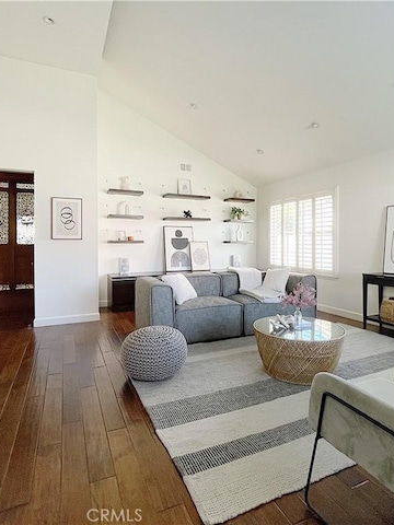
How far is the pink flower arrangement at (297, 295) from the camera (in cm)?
284.6
